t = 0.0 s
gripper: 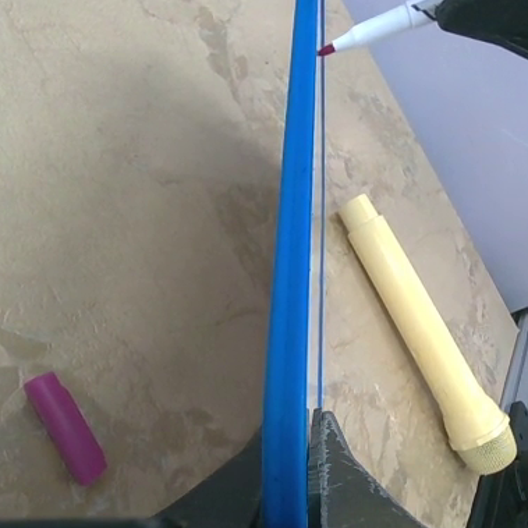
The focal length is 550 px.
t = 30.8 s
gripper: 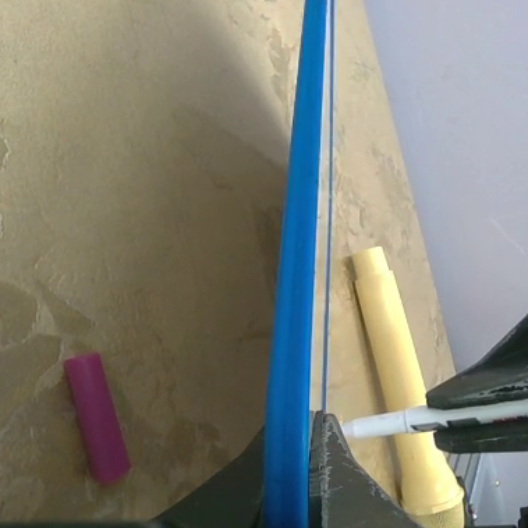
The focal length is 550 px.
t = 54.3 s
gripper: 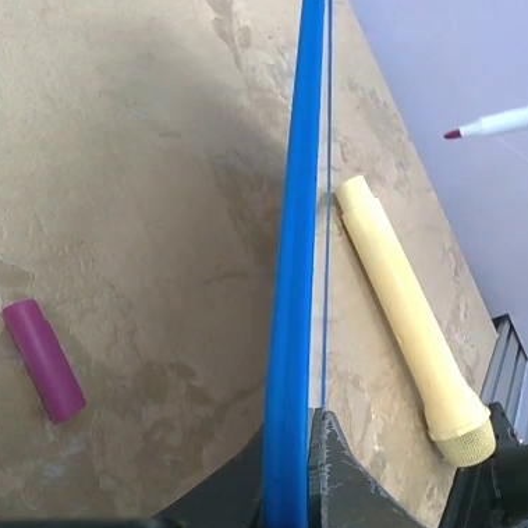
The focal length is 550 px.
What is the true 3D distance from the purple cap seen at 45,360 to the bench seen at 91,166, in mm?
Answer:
95 mm
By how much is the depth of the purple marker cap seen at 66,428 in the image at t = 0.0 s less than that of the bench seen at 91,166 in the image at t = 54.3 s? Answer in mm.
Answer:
39 mm
